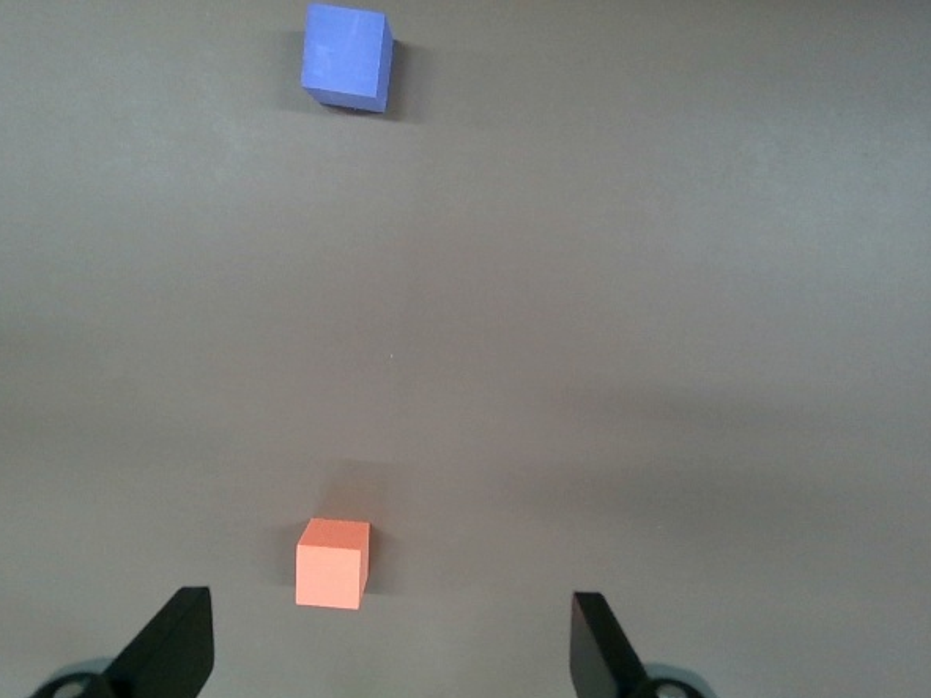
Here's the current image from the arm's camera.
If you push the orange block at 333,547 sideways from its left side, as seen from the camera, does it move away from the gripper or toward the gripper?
Toward the gripper.
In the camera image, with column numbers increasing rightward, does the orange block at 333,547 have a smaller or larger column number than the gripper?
Smaller.
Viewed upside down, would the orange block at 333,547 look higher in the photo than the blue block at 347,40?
Yes.
